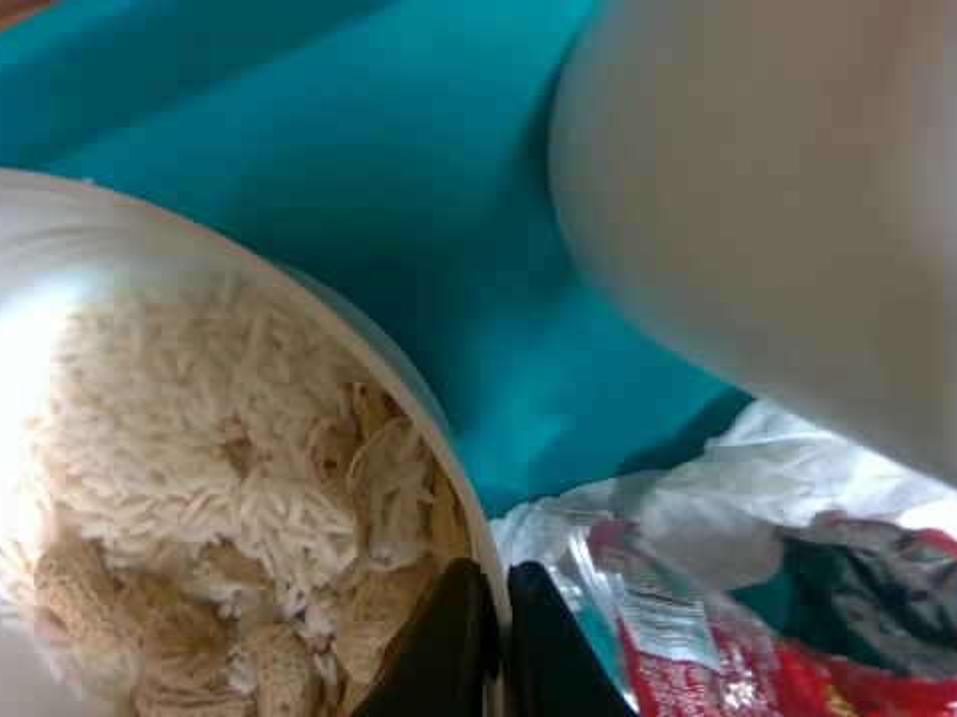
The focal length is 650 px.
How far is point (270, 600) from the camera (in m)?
0.106
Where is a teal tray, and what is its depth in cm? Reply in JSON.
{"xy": [325, 122], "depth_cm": 10.7}
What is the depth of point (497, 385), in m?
0.121
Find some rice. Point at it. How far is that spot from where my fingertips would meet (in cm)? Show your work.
Where the fingertips would meet: at (491, 589), depth ≈ 9.5 cm
Rice: at (192, 429), depth ≈ 10.5 cm
Forward = object depth − fingertip depth = 10.5 − 9.5 = 1.0 cm
Right of the fingertips ≈ -4.9 cm
Down from the fingertips ≈ -2.3 cm
Total distance = √(forward² + right² + down²) = √(1.0² + (-4.9)² + (-2.3)²) = 5.5 cm
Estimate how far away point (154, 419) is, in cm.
10.5
